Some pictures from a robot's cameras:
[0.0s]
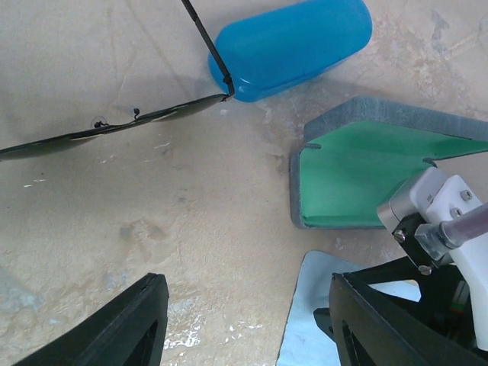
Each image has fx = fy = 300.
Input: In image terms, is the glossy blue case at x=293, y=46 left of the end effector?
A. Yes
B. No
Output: B
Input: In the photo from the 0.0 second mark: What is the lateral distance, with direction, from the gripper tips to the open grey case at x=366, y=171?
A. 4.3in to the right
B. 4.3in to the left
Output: A
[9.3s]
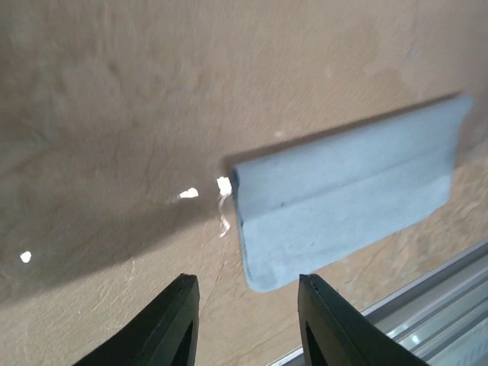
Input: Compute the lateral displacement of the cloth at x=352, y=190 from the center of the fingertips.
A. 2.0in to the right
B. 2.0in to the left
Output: A
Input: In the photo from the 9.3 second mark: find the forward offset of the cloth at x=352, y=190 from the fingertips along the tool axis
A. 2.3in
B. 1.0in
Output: A
